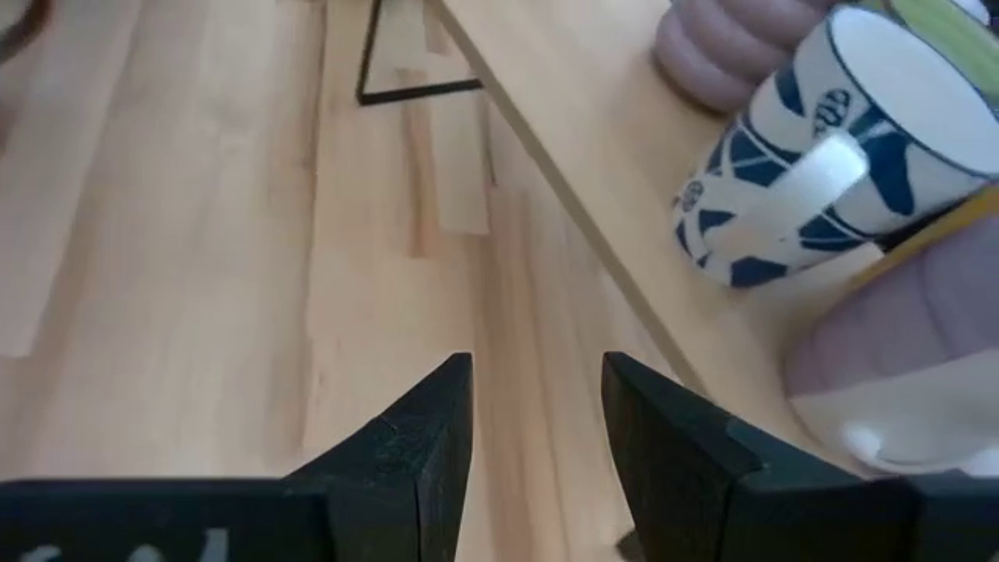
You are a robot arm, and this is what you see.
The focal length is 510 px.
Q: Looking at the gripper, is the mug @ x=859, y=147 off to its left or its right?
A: right
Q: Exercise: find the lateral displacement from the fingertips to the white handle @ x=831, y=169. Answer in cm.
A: 10.1 centimeters to the right
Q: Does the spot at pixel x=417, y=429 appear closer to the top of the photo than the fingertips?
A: no
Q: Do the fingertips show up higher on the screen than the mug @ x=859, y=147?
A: no
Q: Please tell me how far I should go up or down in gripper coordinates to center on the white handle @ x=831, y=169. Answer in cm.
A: 3.3 centimeters up
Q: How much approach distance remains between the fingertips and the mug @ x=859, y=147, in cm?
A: 8.4 centimeters
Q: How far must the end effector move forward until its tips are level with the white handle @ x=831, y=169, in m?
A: 0.075 meters
